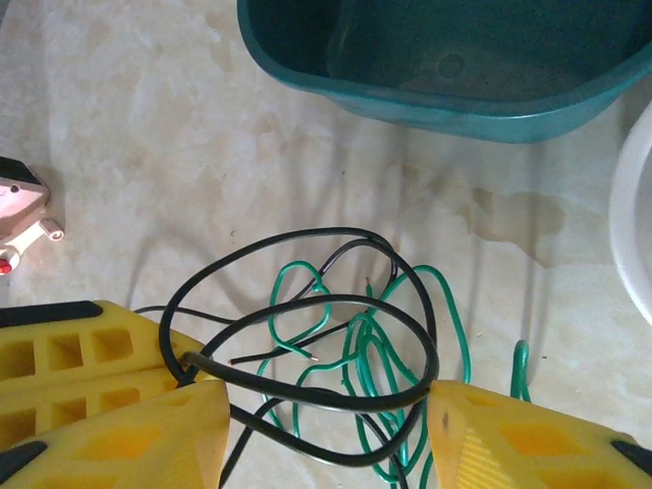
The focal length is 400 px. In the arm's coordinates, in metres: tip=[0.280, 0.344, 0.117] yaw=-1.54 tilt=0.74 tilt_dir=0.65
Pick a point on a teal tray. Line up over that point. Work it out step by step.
Teal tray: at (438, 97)
Going straight down, the gripper lands at: (328, 400)
Error right in the image: about 0.021 m
Error up in the image: about 0.087 m
Image right, in the arm's axes = (cos(yaw), sin(yaw)) = (cos(-1.54), sin(-1.54)) = (0.031, -1.000)
Image up, in the arm's axes = (-sin(yaw), cos(yaw)) = (1.000, 0.031)
Move = error right * image right + error up * image up = 0.021 * (0.031, -1.000) + 0.087 * (1.000, 0.031) = (0.088, -0.018) m
Goal = tip + move = (0.280, 0.344) + (0.088, -0.018) = (0.368, 0.326) m
Distance to move = sqrt(0.088^2 + (-0.018)^2) = 0.090 m
Lined up already (within 0.02 m)? 0.090 >= 0.02, so no
